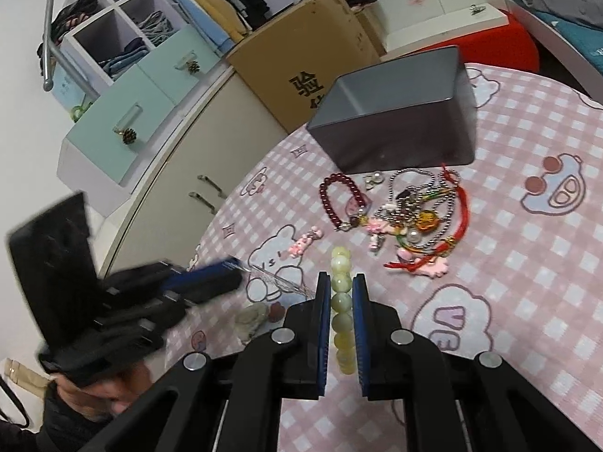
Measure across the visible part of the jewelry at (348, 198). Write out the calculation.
True span ≈ 4.0 cm
Endpoints: (325, 211), (361, 192)
Span in pixels = √((361 − 325)² + (211 − 192)²) = 41 px
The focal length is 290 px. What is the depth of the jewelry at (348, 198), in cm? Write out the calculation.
Distance = focal length × true span ÷ span in pixels = 290 × 4.0 ÷ 41 = 28.3 cm
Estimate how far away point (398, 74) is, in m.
0.239
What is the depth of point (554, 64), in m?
1.098
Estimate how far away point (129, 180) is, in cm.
70.5
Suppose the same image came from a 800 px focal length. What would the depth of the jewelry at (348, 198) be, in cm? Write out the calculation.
Distance = focal length × true span ÷ span in pixels = 800 × 4.0 ÷ 41 = 78.0 cm
